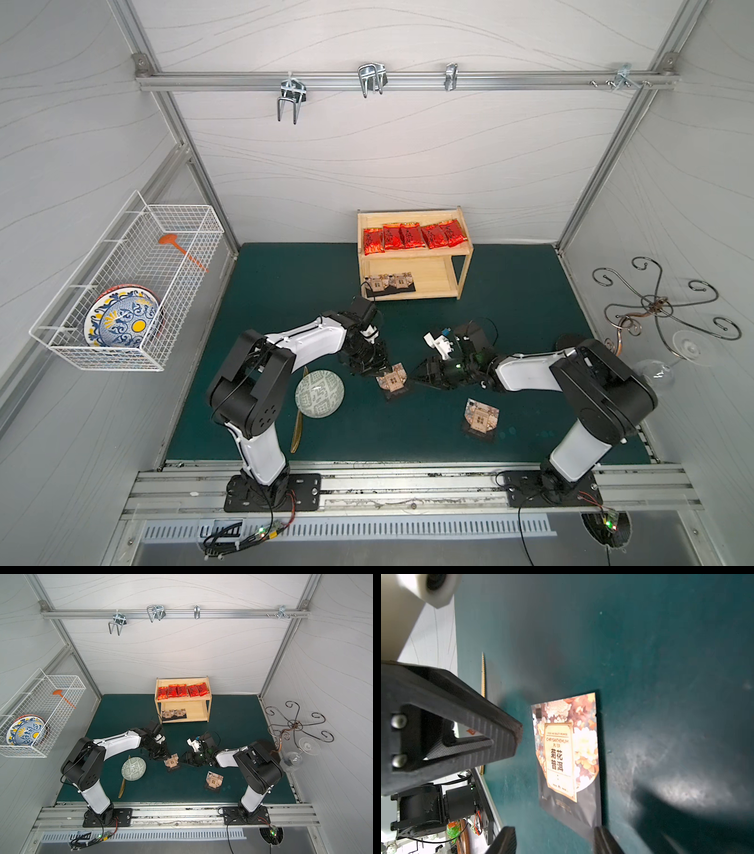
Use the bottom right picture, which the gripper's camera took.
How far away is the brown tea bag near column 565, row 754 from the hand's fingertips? 0.06 m
